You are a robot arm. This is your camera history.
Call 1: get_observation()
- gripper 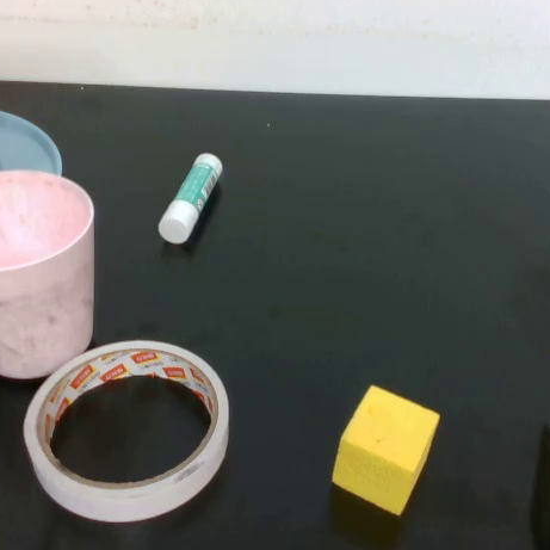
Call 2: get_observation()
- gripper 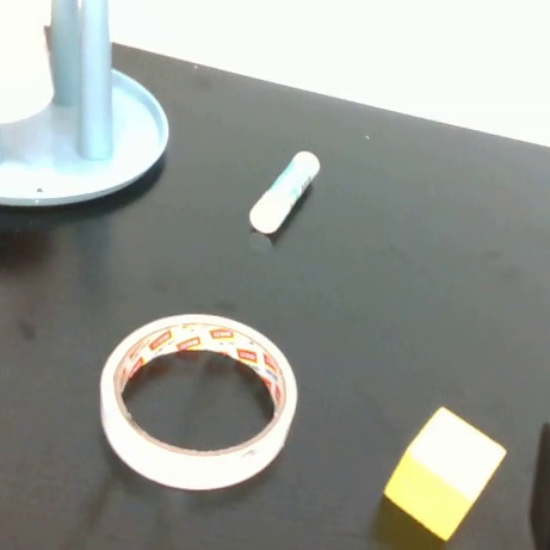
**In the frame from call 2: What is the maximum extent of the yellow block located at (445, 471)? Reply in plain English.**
Tip to tip, the yellow block located at (445, 471) measures about 4.8 cm.

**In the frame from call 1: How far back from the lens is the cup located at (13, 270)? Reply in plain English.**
Along the camera's viewing axis, the cup located at (13, 270) is 31.1 cm out.

